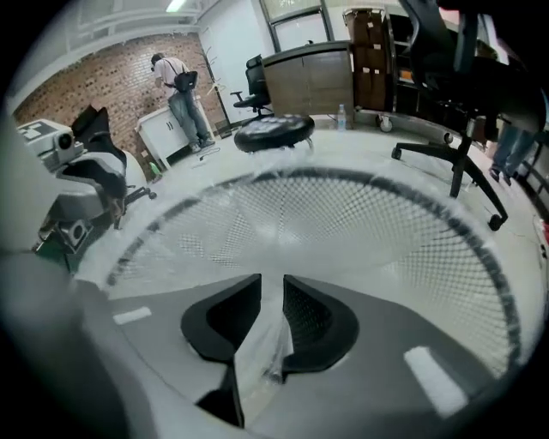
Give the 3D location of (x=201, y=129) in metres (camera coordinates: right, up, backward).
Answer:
(-1.057, 1.257, -1.548)

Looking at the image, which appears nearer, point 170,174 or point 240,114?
point 170,174

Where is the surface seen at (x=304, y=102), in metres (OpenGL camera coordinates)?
(0.280, 1.023, -0.943)

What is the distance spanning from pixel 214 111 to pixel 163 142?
126.0 centimetres

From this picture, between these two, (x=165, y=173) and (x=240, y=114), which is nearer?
(x=165, y=173)

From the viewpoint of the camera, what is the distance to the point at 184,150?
69.65 inches

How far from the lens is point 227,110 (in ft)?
6.79

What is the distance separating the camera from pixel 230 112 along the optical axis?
2.14m

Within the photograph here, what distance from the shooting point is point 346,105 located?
2.581 feet

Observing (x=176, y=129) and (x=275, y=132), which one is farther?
(x=176, y=129)

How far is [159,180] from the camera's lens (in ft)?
4.18

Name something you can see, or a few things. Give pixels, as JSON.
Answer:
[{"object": "mesh wall", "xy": [343, 224]}]

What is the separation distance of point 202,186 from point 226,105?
7.747 feet

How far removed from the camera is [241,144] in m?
0.44

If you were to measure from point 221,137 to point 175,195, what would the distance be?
1581mm

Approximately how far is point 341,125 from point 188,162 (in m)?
1.68

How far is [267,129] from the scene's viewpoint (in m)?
0.39

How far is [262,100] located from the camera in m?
1.52
